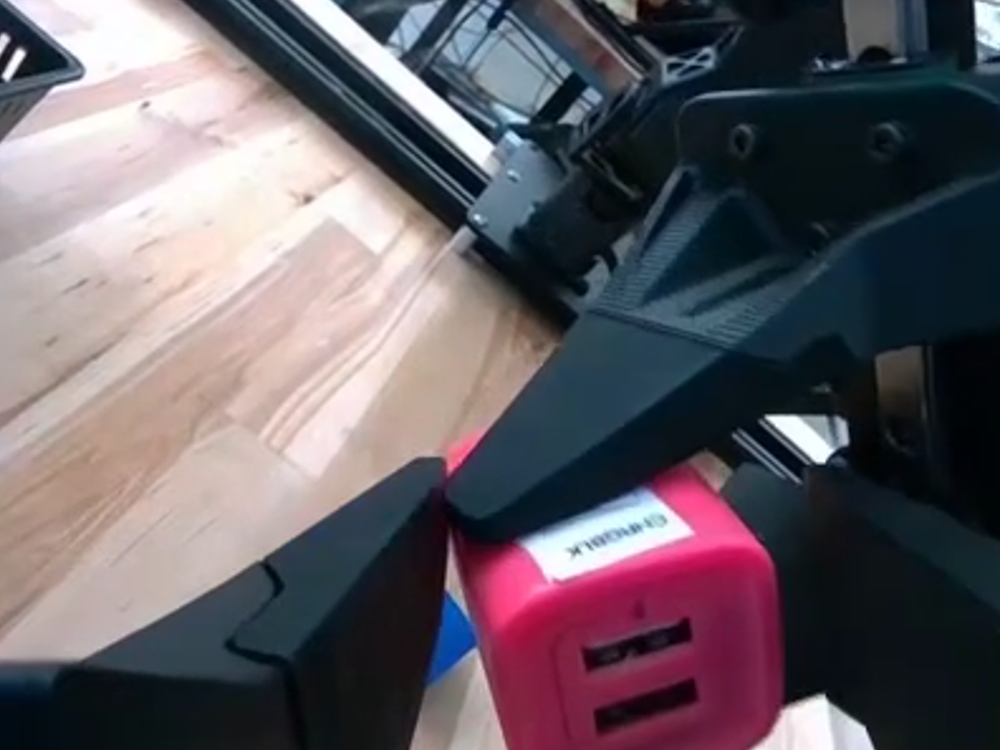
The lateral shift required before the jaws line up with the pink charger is 0.3 cm left.
